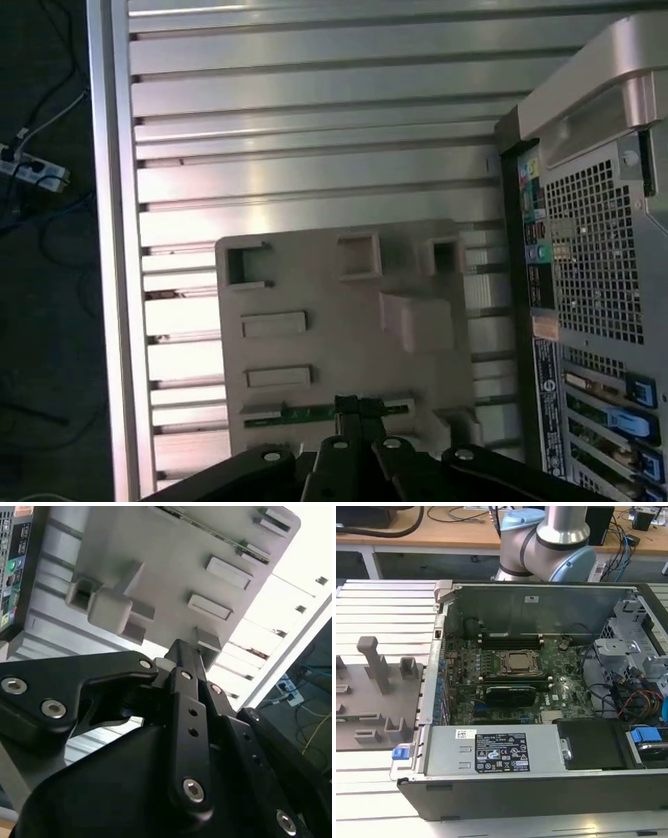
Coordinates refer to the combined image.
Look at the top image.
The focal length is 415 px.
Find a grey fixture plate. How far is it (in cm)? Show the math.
Position in the image: (335, 346)
Edge pixels: (222, 354), (467, 335)
Size in pixels = √((467 − 222)² + (354 − 335)²) = 246 px
Physical size ≈ 21.7 cm
Depth = focal length × physical size ÷ size in pixels = 415 × 21.7 ÷ 246 = 36.6 cm
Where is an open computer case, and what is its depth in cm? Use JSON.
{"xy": [595, 209], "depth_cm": 26.8}
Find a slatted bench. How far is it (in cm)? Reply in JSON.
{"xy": [313, 117], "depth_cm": 37.7}
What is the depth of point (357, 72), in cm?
37.9
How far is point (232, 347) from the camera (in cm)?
36.0
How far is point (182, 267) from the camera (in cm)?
37.0
